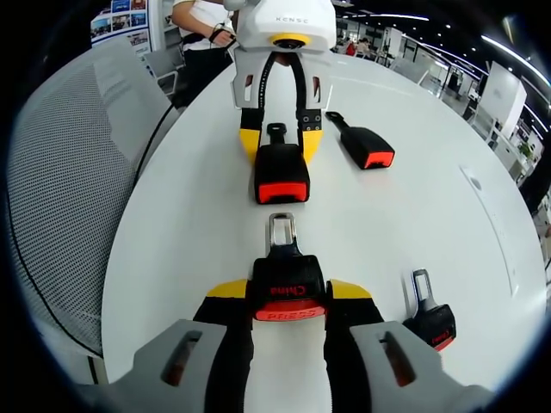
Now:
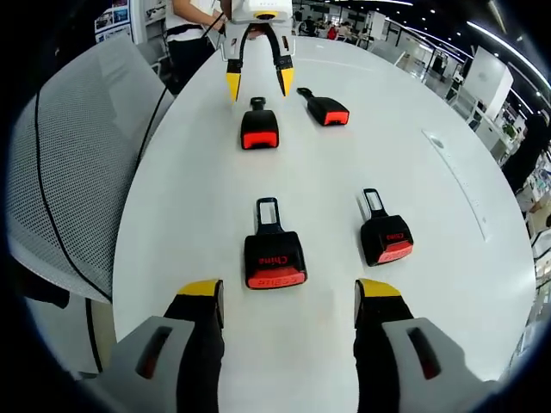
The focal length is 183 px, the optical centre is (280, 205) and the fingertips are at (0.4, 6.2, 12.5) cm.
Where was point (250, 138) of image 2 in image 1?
[269, 189]
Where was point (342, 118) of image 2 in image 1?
[385, 159]
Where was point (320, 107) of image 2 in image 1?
[359, 146]
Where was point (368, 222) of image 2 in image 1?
[415, 317]
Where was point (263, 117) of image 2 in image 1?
[286, 157]
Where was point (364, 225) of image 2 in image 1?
[408, 321]
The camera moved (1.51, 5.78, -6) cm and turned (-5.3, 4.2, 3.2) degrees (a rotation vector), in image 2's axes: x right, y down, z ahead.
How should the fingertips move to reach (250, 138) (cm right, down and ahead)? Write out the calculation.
In image 1: (269, 189)
Lens distortion: too large to triangulate
Depth ~ 22.0 cm
Right of the camera ~ -3.9 cm
Down from the camera ~ -8.5 cm
Offset = (right, down, depth) - fingertips = (-3.9, -8.5, 22.0) - (0.4, 6.2, 12.5) = (-4.3, -14.7, 9.5) cm
Between the fingers? no
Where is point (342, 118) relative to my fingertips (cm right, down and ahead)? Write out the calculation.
In image 1: (385, 159)
Lens distortion: too large to triangulate
Depth ~ 26.3 cm
Right of the camera ~ 10.0 cm
Down from the camera ~ -14.2 cm
Offset = (right, down, depth) - fingertips = (10.0, -14.2, 26.3) - (0.4, 6.2, 12.5) = (9.6, -20.4, 13.8) cm
Between the fingers? no
